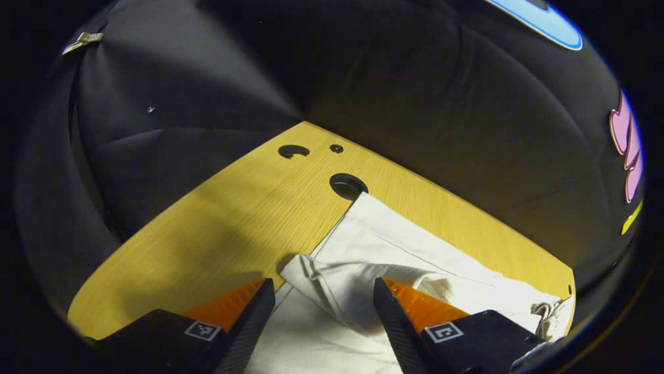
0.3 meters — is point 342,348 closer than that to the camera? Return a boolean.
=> true
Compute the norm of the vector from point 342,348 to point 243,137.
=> 40.9 centimeters
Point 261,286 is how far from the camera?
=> 12.4 centimeters
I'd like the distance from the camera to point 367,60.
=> 23.1 centimeters
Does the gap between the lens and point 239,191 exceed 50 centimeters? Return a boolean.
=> false
